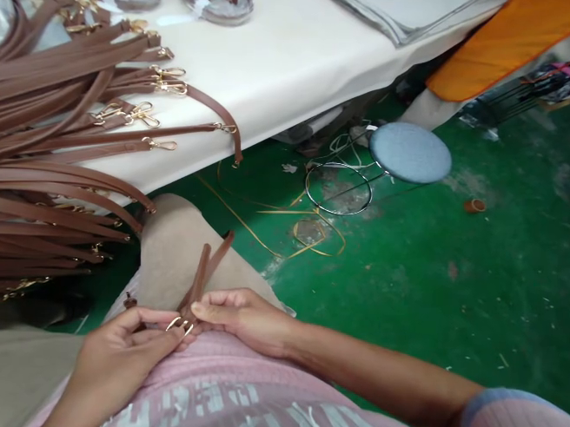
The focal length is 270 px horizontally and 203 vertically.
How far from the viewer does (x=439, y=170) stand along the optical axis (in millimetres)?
905

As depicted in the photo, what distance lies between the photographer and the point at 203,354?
288 mm

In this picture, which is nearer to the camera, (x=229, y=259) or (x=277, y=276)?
(x=229, y=259)

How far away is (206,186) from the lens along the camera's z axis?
1.077 metres

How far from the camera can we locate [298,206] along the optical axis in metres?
1.194

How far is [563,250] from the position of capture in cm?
191.4

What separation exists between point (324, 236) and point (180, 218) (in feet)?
2.627

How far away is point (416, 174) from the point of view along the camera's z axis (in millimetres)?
870

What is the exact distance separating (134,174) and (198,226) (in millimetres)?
193

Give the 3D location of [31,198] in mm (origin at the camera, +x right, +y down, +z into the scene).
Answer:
(-257, -19, 248)

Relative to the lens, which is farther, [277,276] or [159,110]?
[277,276]

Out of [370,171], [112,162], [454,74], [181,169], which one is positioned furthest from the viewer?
[370,171]

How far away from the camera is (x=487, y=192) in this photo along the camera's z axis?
1731 mm

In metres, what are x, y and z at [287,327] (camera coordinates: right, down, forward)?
(0.000, 0.157, 0.296)

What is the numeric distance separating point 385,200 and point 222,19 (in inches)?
47.73

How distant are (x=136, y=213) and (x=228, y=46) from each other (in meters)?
0.442

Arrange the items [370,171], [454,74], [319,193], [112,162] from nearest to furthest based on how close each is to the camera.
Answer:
[112,162]
[454,74]
[319,193]
[370,171]

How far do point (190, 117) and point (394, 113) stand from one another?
173.0cm

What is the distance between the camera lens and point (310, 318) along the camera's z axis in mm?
1073

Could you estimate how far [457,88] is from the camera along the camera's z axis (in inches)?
35.77

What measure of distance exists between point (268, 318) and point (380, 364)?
12.7 centimetres

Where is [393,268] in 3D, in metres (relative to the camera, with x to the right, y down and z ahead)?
(0.481, 0.324, 1.308)

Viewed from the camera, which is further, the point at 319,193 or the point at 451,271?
the point at 451,271
